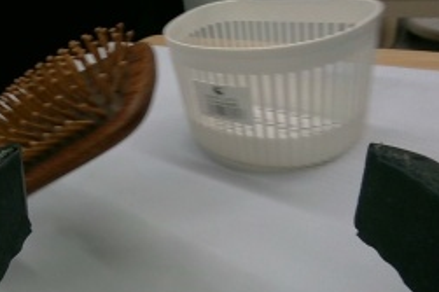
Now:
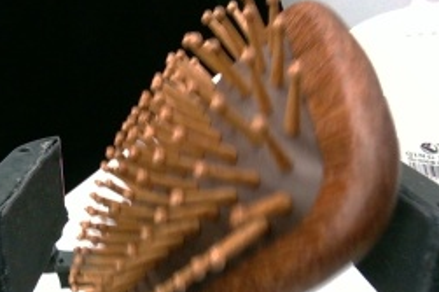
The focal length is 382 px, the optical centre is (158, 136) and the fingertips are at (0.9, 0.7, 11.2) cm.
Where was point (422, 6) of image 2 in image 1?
[244, 0]
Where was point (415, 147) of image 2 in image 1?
[210, 91]
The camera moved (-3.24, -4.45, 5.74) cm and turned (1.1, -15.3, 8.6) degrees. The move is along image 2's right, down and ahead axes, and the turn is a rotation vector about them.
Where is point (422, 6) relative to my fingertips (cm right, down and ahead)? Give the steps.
In image 1: (244, 0)
Lens distortion: small
Without the rotation = (244, 0) rotated by (-1.1, 15.3, -8.6) degrees = (336, -25)
Disparity in x = 336 - 422 = -86 px
Pixels from centre = 336 - 158 = 178 px
Depth = (focal length * move right - pixels from centre * move ahead) / disparity = (382 * (-3.24) - 178 * 5.74) / (-86) = (-1237.68 - 1021.72) / (-86) = -2259.4 / (-86) = 26.3 cm
Right of the camera ~ 18.4 cm
Down from the camera ~ -9.1 cm
Offset = (right, down, depth) - fingertips = (18.4, -9.1, 26.3) - (0.9, 0.7, 11.2) = (17.5, -9.8, 15.1) cm
Between the fingers? no
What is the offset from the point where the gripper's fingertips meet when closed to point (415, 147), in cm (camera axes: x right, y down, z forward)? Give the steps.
In image 1: (210, 91)
Lens distortion: small
Without the rotation = (210, 91) rotated by (-1.1, 15.3, -8.6) degrees = (312, 80)
Disparity in x = 312 - 415 = -103 px
Pixels from centre = 312 - 158 = 154 px
Depth = (focal length * move right - pixels from centre * move ahead) / disparity = (382 * (-3.24) - 154 * 5.74) / (-103) = (-1237.68 - 883.96) / (-103) = -2121.64 / (-103) = 20.6 cm
Right of the camera = (x - centre x) * depth / focal length = (415 - 158) * 20.6 / 382 = 13.9 cm
Down from the camera = (y - centre y) * depth / focal length = (147 - 136) * 20.6 / 382 = 0.6 cm
Offset = (right, down, depth) - fingertips = (13.9, 0.6, 20.6) - (0.9, 0.7, 11.2) = (13.0, -0.1, 9.4) cm
Between the fingers? no
